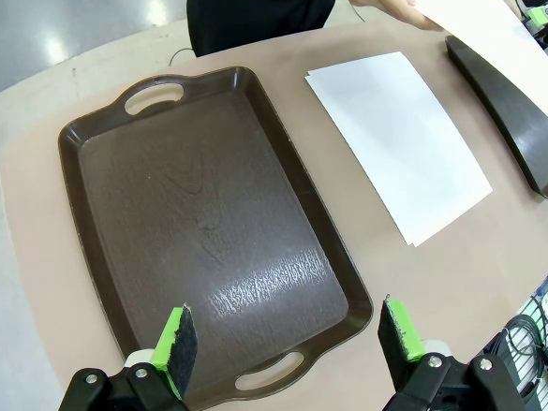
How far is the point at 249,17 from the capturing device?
1.922 ft

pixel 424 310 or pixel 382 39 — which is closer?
pixel 424 310

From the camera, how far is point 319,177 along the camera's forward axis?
0.452 meters

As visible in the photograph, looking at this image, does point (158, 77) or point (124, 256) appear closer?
point (124, 256)

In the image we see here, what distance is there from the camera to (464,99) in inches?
22.05

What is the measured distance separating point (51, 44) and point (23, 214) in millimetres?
1607

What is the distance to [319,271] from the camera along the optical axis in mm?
408

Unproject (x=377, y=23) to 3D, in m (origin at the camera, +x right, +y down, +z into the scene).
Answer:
(0.203, -0.358, 0.580)

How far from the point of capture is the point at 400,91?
530mm

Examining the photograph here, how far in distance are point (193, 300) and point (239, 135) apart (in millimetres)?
221

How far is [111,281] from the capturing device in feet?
1.183

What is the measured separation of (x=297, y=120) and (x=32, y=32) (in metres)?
1.902

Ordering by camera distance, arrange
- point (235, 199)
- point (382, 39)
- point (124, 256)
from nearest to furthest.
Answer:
1. point (124, 256)
2. point (235, 199)
3. point (382, 39)

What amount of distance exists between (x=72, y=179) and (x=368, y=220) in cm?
39.1

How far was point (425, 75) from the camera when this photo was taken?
21.96 inches

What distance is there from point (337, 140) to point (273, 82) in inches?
5.15

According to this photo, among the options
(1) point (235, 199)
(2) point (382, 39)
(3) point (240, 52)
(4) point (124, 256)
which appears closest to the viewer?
(4) point (124, 256)

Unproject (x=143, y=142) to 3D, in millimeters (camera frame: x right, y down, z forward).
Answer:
(-171, -82, 418)

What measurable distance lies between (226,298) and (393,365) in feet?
0.954

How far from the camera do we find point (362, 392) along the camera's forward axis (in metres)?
0.373

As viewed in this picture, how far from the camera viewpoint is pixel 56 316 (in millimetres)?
339

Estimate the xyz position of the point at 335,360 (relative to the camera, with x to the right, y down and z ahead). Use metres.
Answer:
(0.075, 0.191, 0.382)

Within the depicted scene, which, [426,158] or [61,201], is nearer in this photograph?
[61,201]
